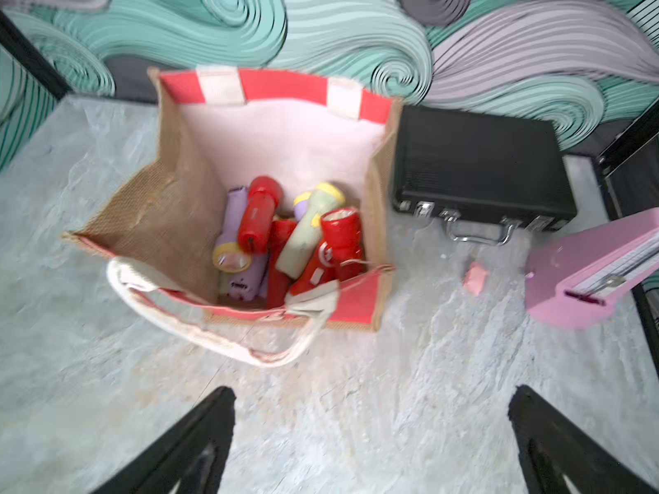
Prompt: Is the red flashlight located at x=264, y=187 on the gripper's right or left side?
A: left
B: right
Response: A

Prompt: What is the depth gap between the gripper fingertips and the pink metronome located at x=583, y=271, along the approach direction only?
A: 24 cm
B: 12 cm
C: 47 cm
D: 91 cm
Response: A

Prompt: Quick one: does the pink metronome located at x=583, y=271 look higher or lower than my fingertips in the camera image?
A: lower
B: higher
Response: B

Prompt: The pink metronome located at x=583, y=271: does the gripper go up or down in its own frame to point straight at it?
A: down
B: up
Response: A

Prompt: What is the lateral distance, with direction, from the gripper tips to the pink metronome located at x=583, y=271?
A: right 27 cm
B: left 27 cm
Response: A

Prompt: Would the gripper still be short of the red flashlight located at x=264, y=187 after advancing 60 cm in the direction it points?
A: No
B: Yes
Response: A

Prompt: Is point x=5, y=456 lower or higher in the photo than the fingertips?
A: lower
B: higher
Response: A

